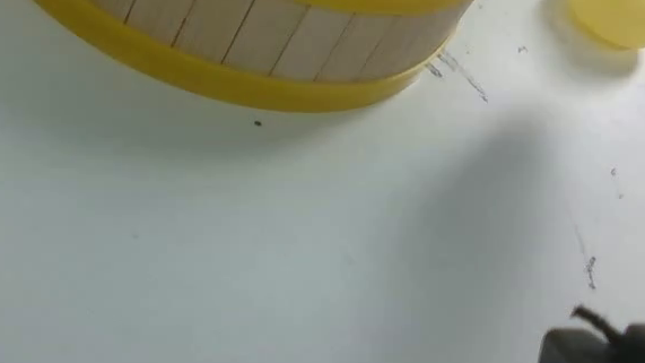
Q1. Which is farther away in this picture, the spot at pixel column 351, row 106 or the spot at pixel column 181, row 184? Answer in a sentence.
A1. Comparing how far the spot at pixel column 351, row 106 and the spot at pixel column 181, row 184 are from the camera, the farther is the spot at pixel column 351, row 106.

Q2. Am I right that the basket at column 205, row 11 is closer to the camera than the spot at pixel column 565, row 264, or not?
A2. Yes

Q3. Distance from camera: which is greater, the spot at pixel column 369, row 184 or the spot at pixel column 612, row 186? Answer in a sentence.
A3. For the spot at pixel column 369, row 184 versus the spot at pixel column 612, row 186, the deeper object is the spot at pixel column 612, row 186.

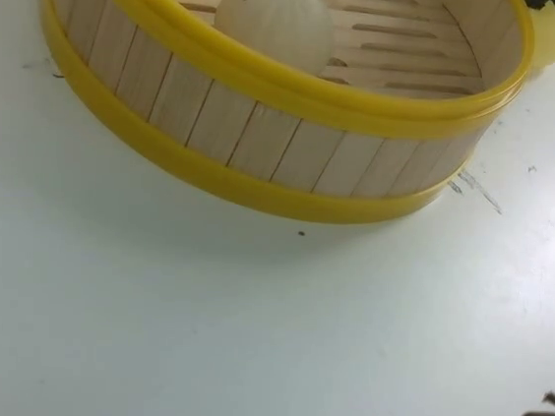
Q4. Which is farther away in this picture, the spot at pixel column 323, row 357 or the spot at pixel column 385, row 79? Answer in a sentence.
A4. Comparing how far the spot at pixel column 323, row 357 and the spot at pixel column 385, row 79 are from the camera, the farther is the spot at pixel column 385, row 79.

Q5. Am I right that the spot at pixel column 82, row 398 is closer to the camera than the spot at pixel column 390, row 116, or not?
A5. Yes

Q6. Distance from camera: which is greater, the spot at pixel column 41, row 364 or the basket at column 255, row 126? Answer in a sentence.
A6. For the spot at pixel column 41, row 364 versus the basket at column 255, row 126, the deeper object is the basket at column 255, row 126.

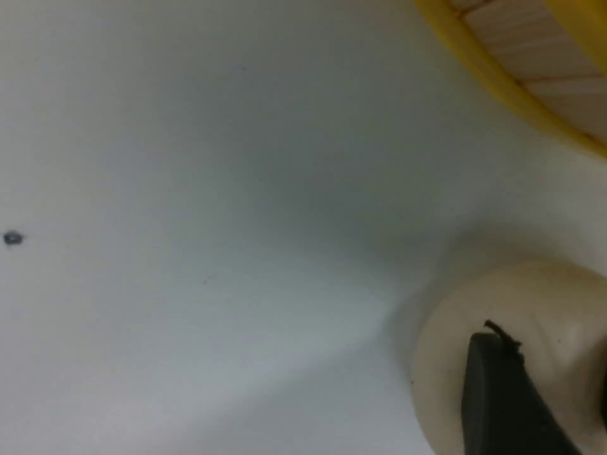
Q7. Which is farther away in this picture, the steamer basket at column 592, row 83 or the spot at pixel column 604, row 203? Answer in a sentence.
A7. Comparing how far the steamer basket at column 592, row 83 and the spot at pixel column 604, row 203 are from the camera, the farther is the spot at pixel column 604, row 203.

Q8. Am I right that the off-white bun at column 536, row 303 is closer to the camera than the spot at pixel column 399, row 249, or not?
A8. Yes

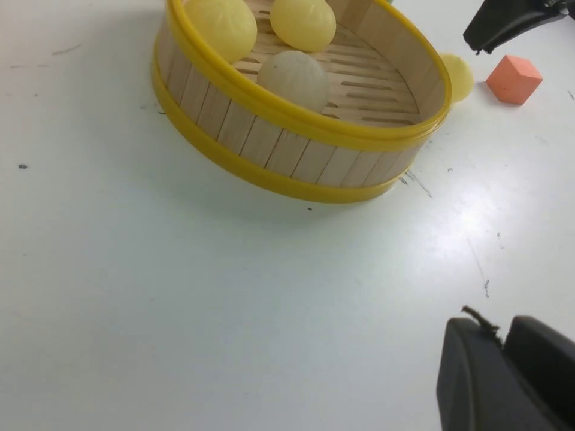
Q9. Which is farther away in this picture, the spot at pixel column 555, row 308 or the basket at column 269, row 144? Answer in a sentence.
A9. Comparing how far the spot at pixel column 555, row 308 and the basket at column 269, row 144 are from the camera, the farther is the spot at pixel column 555, row 308.

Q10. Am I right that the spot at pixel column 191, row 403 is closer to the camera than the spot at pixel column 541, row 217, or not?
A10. Yes

